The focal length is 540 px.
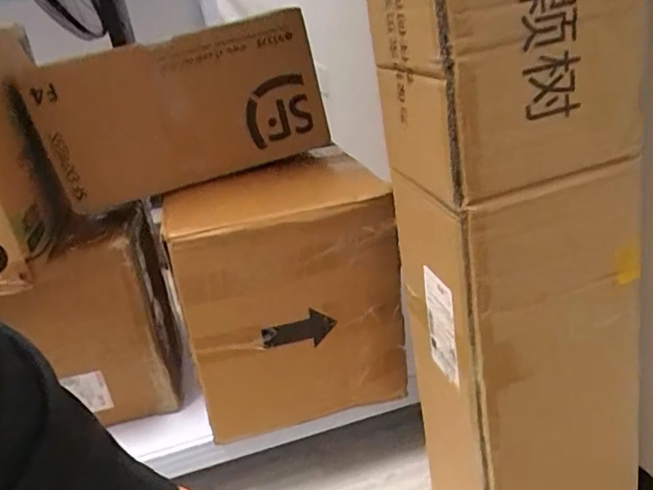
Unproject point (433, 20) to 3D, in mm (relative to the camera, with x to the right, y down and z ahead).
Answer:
(83, -173, 417)

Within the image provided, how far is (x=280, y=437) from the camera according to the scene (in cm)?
85.7

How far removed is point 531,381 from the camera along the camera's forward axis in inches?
22.46

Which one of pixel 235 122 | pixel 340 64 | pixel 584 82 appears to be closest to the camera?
pixel 584 82

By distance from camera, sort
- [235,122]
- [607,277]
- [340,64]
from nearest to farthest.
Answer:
1. [607,277]
2. [340,64]
3. [235,122]

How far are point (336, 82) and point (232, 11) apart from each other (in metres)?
1.692

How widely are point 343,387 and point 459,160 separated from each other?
0.529m

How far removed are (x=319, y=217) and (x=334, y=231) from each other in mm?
32

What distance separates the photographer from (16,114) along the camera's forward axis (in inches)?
29.14

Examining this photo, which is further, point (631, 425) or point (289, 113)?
point (289, 113)

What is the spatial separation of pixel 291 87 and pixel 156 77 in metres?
0.210

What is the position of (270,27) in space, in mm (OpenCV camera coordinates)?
(-78, -303, 760)

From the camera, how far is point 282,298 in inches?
29.84

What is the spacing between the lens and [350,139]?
812mm

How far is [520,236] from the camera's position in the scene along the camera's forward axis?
49.7 centimetres

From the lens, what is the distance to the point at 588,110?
468mm

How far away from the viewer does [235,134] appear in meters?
0.861

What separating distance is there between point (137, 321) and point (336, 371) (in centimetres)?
31.4

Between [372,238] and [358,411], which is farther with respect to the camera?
[358,411]

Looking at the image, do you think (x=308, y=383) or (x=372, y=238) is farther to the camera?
(x=308, y=383)

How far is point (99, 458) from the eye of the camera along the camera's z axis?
0.289 meters

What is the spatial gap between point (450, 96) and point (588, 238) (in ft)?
0.707

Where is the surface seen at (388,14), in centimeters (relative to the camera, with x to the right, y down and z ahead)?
(6.1, -22.7, 53.3)
